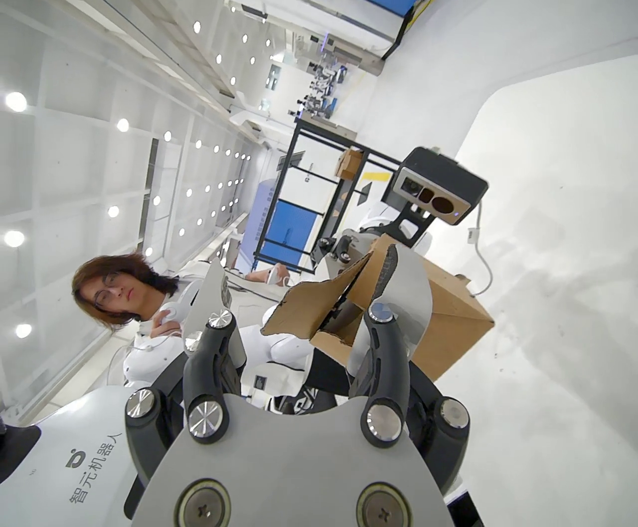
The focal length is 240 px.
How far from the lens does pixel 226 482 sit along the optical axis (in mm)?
49

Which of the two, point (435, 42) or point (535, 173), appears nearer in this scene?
point (535, 173)

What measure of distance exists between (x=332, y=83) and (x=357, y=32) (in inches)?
52.59

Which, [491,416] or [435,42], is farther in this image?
[435,42]

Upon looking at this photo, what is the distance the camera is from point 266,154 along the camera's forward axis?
19.283ft

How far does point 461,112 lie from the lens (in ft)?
5.32

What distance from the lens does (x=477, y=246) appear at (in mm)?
424

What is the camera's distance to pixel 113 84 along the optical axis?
9.376ft

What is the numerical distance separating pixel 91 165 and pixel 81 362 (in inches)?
111.27

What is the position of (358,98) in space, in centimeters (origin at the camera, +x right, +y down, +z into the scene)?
(102.9, -298.6, 439.0)

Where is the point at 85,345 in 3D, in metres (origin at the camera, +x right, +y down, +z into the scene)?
(-3.322, 1.365, 3.559)

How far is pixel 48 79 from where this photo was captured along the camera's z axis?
2182 millimetres

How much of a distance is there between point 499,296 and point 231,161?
6.44 meters

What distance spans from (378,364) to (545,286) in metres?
0.37

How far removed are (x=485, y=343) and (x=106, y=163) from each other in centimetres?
424.5

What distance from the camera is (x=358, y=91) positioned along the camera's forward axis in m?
4.34

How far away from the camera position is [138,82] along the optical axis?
3168mm

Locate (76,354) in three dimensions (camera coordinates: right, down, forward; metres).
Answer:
(-3.366, 1.467, 3.430)

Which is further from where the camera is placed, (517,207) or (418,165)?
(517,207)

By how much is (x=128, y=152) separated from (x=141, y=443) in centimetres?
441.3

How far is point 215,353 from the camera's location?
0.251ft

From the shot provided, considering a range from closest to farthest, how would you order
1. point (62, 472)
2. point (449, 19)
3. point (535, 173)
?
point (62, 472) < point (535, 173) < point (449, 19)

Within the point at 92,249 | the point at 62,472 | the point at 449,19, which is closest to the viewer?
the point at 62,472
